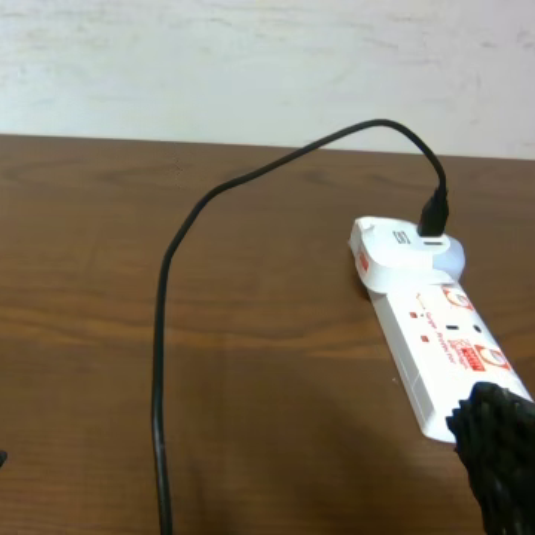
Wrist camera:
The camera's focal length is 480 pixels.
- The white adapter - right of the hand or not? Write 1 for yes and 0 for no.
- 1
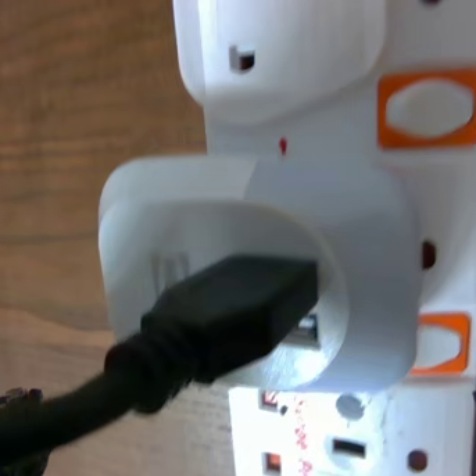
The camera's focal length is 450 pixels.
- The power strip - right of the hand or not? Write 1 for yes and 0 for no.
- 1
